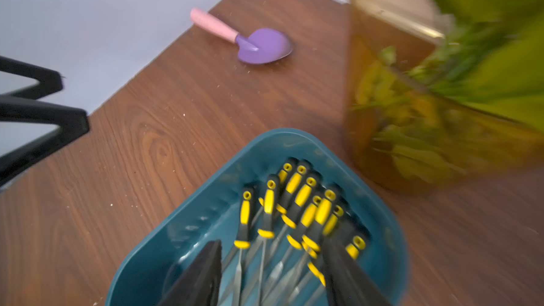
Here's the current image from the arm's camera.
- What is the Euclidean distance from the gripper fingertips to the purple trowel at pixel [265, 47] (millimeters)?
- 331 millimeters
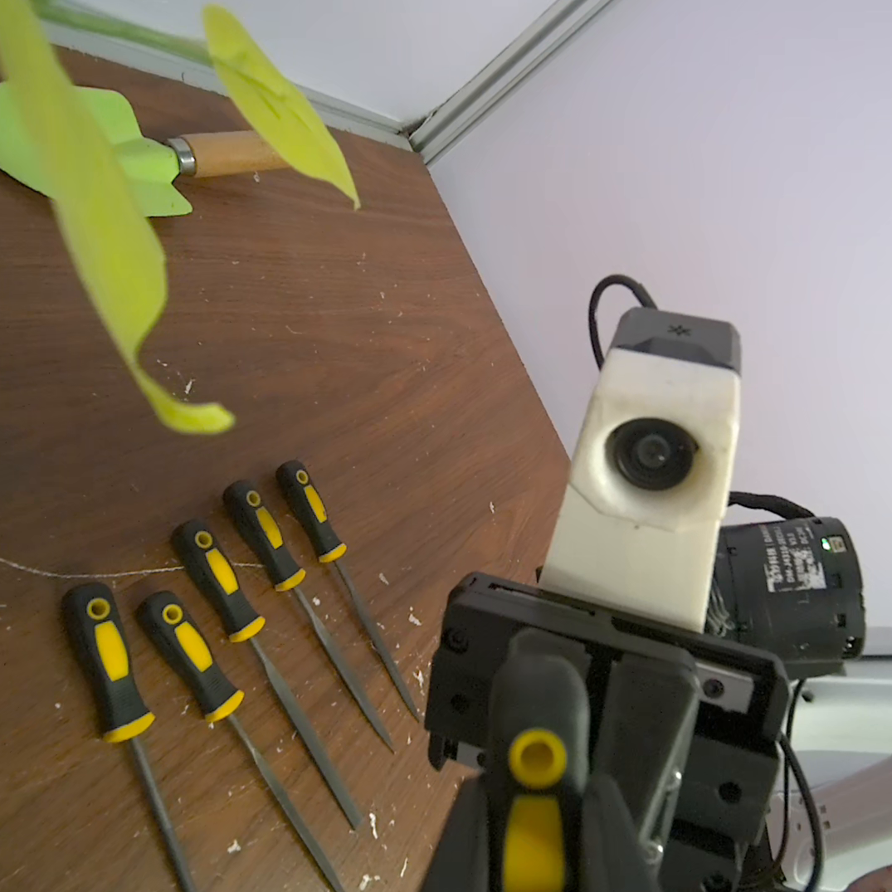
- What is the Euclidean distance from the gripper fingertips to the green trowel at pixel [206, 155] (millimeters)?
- 404 millimeters
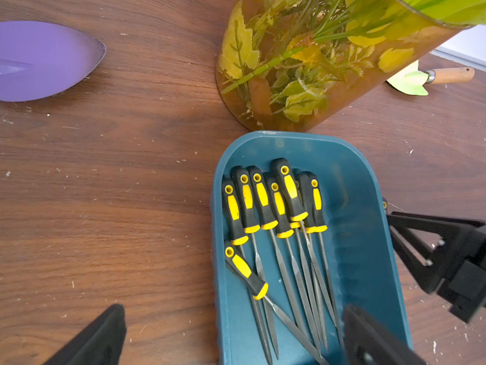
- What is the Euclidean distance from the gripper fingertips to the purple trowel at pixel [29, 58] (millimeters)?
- 259 millimeters
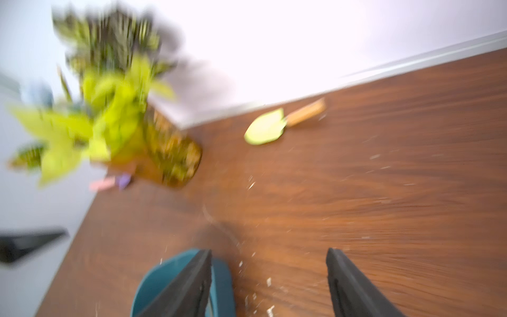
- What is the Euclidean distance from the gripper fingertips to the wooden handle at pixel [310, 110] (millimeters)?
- 321 millimeters
